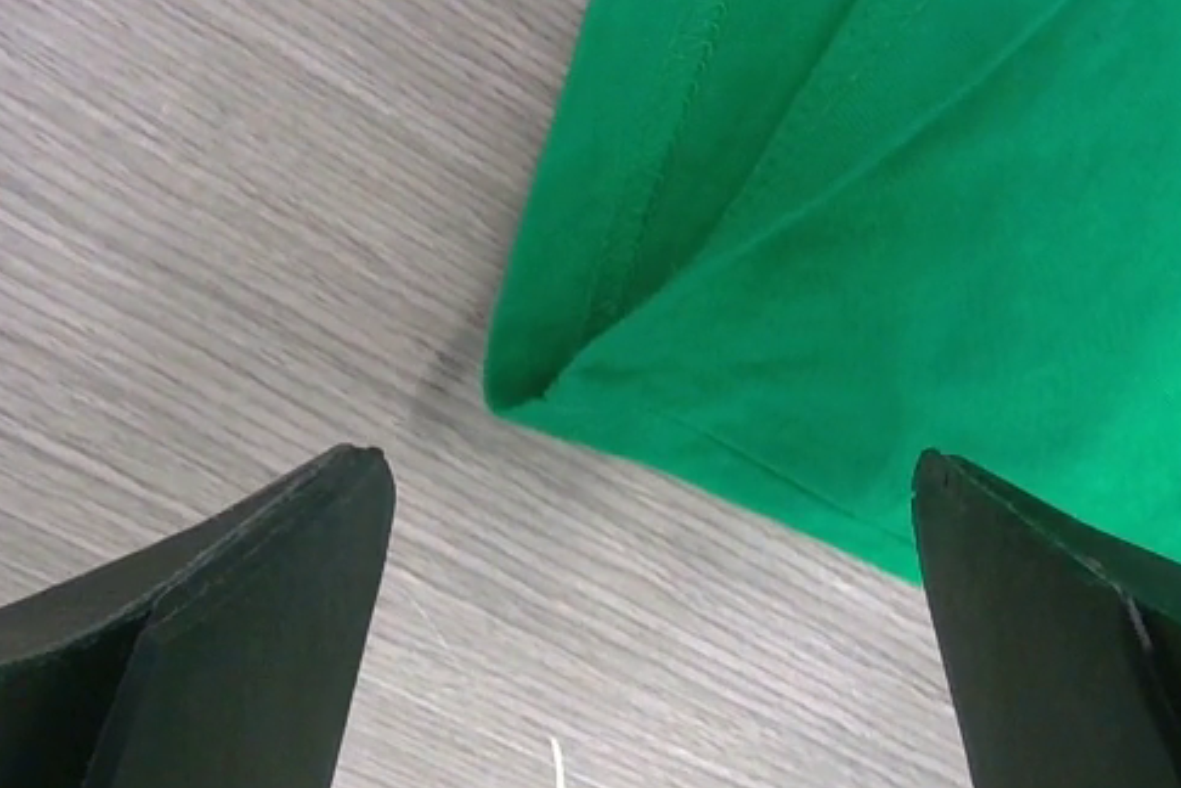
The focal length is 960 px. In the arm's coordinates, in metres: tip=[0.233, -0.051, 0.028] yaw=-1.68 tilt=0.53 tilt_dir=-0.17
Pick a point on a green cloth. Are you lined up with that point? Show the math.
Green cloth: pixel (999, 132)
Spot straight below the gripper: (647, 440)
Offset right in the picture ~ 0.053 m
Offset up in the picture ~ 0.051 m
Picture right, in the arm's axes = (cos(yaw), sin(yaw)) = (cos(-1.68), sin(-1.68)) = (-0.109, -0.994)
Picture up, in the arm's axes = (-sin(yaw), cos(yaw)) = (0.994, -0.109)
Move = offset right * picture right + offset up * picture up = 0.053 * (-0.109, -0.994) + 0.051 * (0.994, -0.109) = (0.045, -0.058) m
New position = tip + move = (0.233, -0.051) + (0.045, -0.058) = (0.278, -0.109) m
Distance to move = sqrt(0.045**2 + (-0.058)**2) = 0.073 m
Lined up (within 0.02 m)? 0.073 >= 0.02, so no
